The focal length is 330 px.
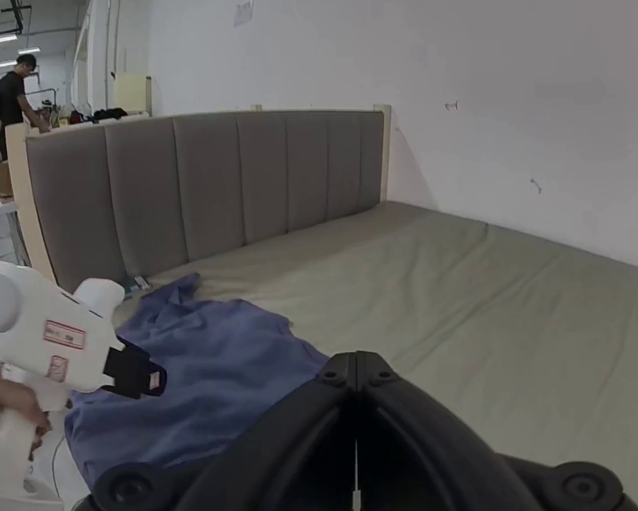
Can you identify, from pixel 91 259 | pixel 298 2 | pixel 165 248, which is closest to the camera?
pixel 91 259

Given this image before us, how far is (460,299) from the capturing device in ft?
1.952

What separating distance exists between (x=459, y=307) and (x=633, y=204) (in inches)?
26.70

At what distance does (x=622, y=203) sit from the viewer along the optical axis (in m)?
0.655

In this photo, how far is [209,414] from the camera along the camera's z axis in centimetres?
37.3

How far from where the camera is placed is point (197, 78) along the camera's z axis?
2235 millimetres

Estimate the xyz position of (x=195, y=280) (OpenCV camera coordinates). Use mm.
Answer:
(-258, 55, 655)

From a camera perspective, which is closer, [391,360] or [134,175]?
[391,360]

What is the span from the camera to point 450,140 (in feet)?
3.331

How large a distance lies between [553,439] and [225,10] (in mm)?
2557

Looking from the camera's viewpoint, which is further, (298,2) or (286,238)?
(298,2)

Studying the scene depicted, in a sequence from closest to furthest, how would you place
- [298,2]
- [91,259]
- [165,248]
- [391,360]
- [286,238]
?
[391,360], [91,259], [165,248], [286,238], [298,2]

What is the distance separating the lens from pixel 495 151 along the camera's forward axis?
2.993ft

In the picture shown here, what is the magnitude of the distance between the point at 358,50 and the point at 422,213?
731 millimetres

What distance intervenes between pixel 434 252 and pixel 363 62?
2.848 ft

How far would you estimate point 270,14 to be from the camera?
57.25 inches

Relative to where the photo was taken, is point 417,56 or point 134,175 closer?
point 134,175

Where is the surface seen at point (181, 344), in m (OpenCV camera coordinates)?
(-0.223, 0.145, 0.491)

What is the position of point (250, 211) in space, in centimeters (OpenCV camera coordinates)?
(-18.2, -11.4, 84.2)

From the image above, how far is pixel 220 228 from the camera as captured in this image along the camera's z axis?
2.607 feet

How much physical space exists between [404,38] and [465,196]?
2.101 ft

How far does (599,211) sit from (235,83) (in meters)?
2.058

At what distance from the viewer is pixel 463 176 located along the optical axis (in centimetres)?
102.5
